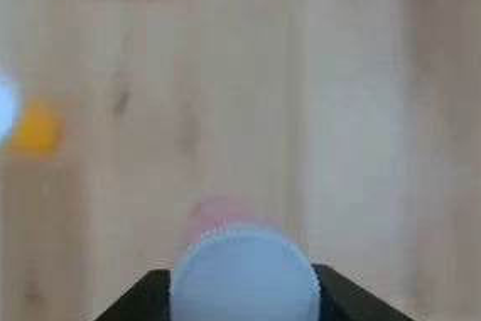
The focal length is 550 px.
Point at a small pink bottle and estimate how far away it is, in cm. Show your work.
Pixel: (242, 298)
Endpoints: (175, 270), (317, 317)
Span in the image = √((317 - 175)² + (317 - 270)²) = 150 px
Physical span ≈ 2.5 cm
Depth = focal length · physical span / span in the image = 550 · 2.5 / 150 = 9.2 cm
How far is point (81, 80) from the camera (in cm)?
24.1
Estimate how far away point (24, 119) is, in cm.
20.8
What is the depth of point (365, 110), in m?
0.232
